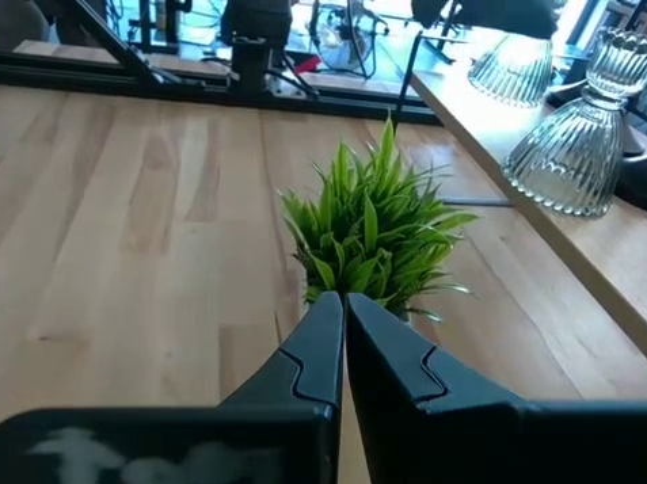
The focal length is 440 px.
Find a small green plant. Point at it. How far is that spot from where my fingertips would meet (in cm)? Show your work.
Where the fingertips would meet: at (353, 316), depth ≈ 10.9 cm
Small green plant: at (376, 237), depth ≈ 24.4 cm
Ahead = object depth - fingertip depth = 24.4 - 10.9 = 13.5 cm
Right of the fingertips ≈ 2.6 cm
Down from the fingertips ≈ -2.0 cm
Distance = √(ahead² + right² + down²) = √(13.5² + 2.6² + (-2.0)²) = 13.9 cm
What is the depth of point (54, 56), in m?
0.64
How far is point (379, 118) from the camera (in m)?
0.71
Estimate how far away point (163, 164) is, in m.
0.50
